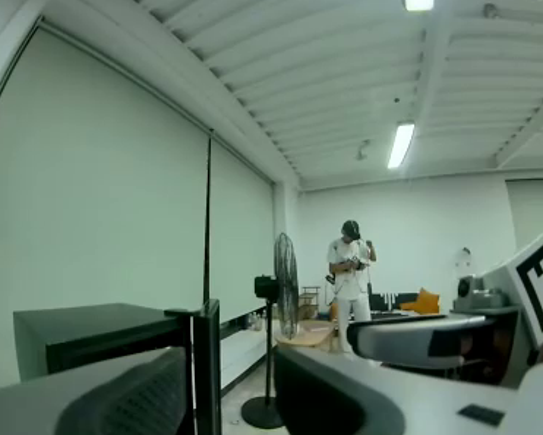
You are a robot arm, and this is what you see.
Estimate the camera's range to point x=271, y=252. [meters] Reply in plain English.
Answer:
The z-distance from the camera to point x=271, y=252 is 3.34 m.
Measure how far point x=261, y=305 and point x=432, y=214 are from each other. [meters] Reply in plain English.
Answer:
Point x=261, y=305 and point x=432, y=214 are 3.26 m apart.
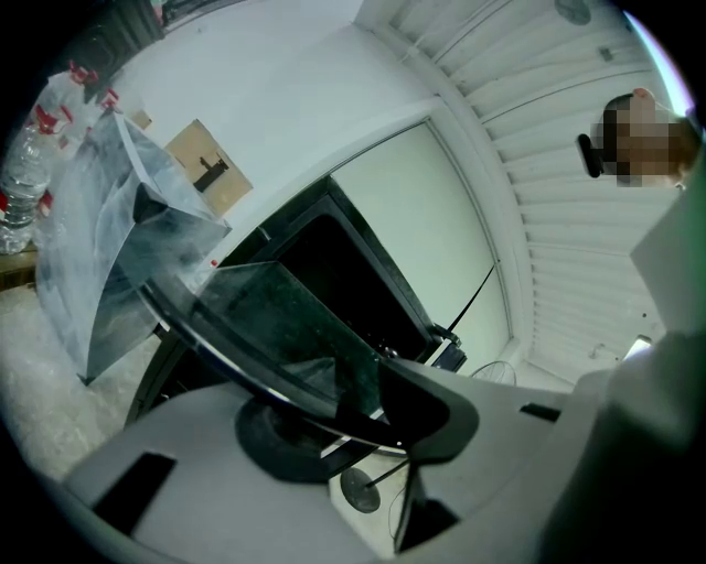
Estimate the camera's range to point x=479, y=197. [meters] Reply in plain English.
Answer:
The z-distance from the camera to point x=479, y=197 is 1.33 m.
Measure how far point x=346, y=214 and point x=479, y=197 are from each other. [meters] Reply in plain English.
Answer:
Point x=346, y=214 and point x=479, y=197 are 1.85 m apart.
